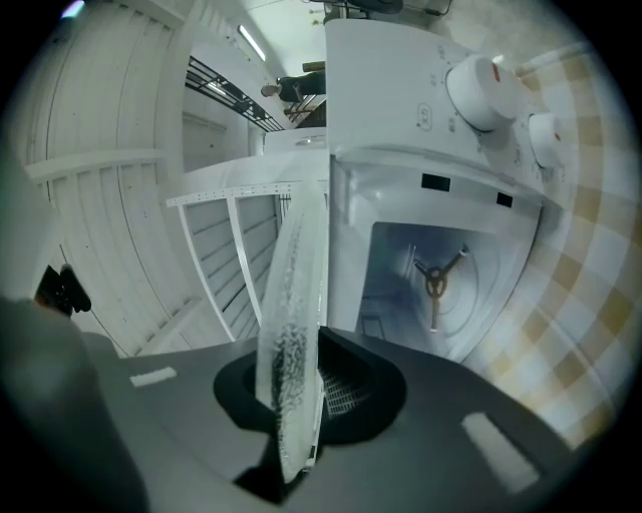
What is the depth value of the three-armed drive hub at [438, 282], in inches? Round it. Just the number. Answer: 10
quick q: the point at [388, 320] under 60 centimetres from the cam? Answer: Yes.
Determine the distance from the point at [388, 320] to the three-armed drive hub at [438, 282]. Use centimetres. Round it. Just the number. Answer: 18
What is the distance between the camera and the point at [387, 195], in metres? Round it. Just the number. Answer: 0.09
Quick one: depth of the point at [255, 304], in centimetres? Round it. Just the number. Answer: 96
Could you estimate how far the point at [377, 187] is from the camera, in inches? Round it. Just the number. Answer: 4
